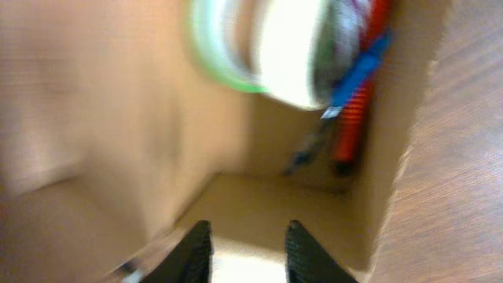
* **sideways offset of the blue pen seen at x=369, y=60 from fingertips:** 8 centimeters to the right
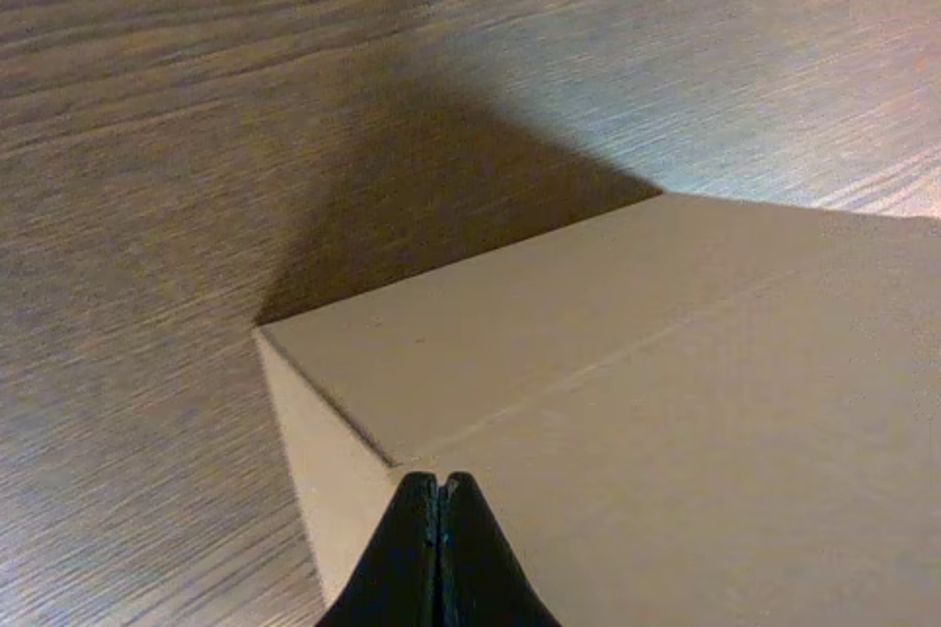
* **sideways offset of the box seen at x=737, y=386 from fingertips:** 6 centimeters to the right
